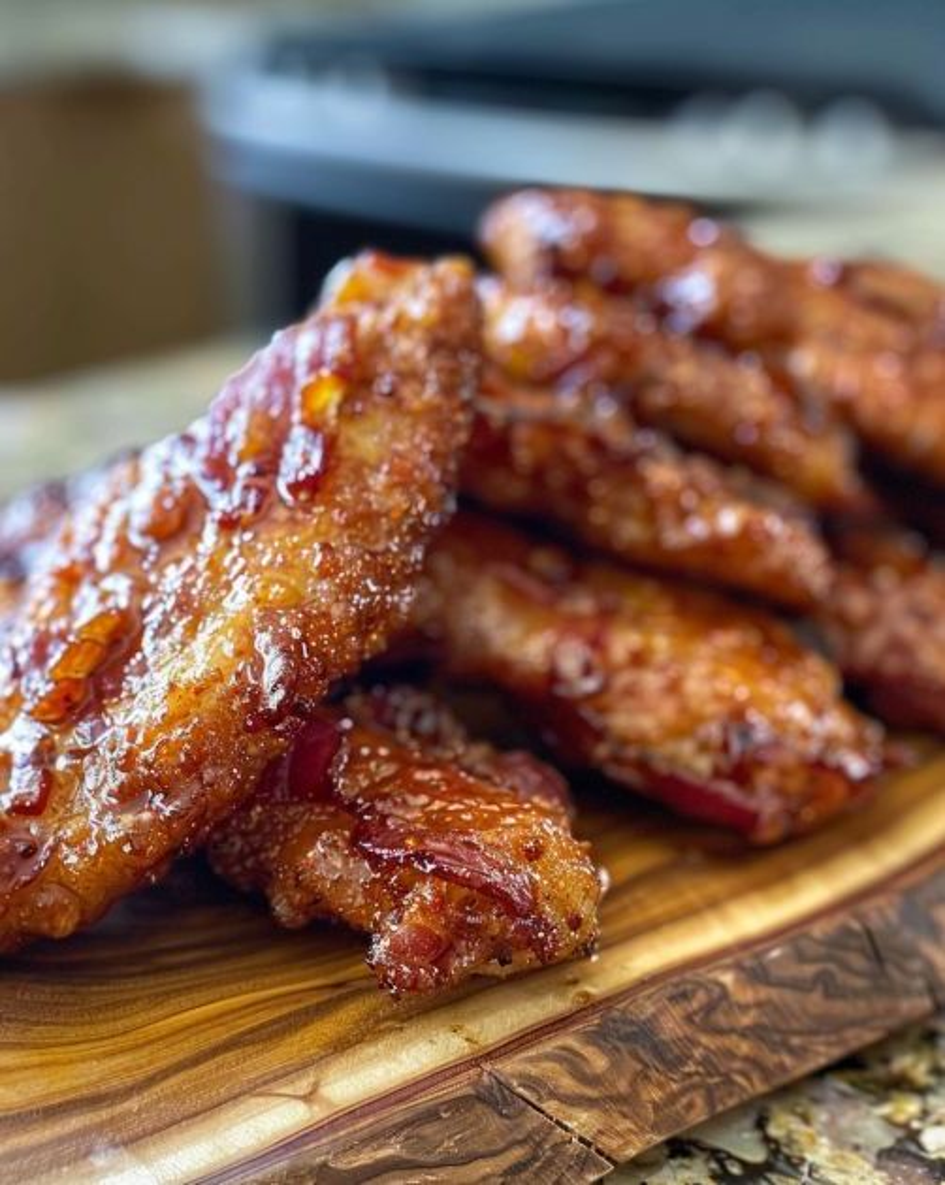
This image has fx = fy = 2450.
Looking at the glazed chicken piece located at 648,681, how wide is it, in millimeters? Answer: about 33 mm
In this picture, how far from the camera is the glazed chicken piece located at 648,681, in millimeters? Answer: about 397 mm
